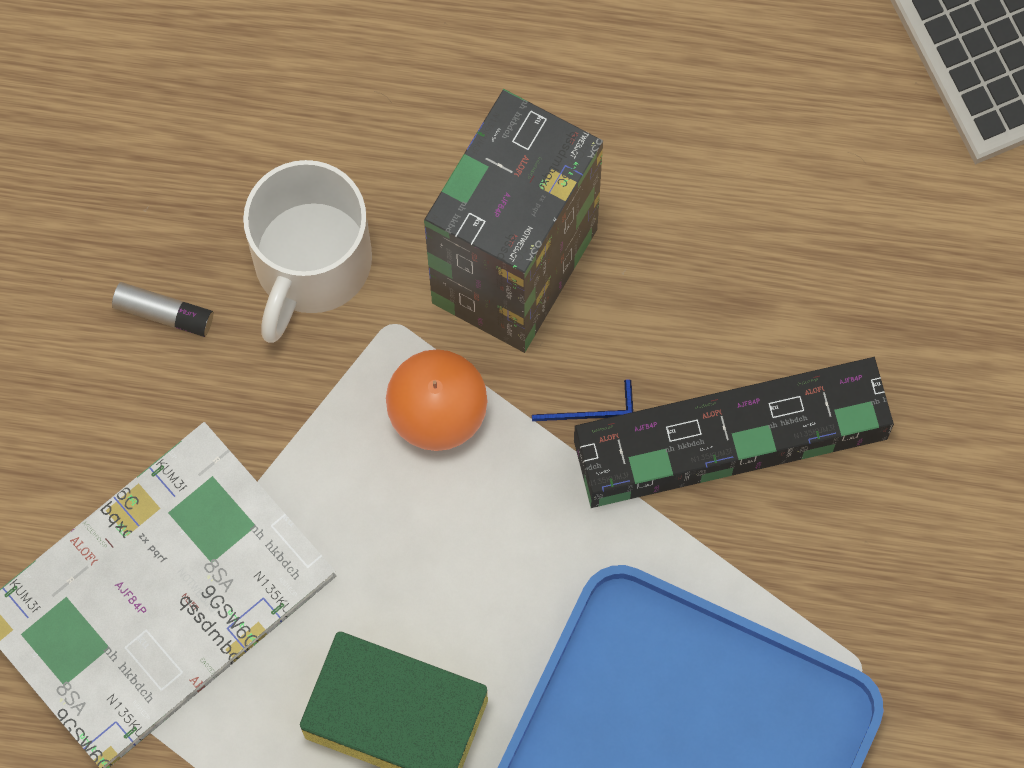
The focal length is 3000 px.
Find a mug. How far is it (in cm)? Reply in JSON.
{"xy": [306, 241], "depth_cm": 200.4}
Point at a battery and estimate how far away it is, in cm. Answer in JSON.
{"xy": [162, 309], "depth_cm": 197.6}
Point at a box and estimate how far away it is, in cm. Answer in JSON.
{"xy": [732, 432], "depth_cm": 192.9}
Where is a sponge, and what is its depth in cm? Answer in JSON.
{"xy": [392, 708], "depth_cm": 187.6}
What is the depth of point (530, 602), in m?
1.94
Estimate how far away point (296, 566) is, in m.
1.93
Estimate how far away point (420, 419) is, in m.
1.92
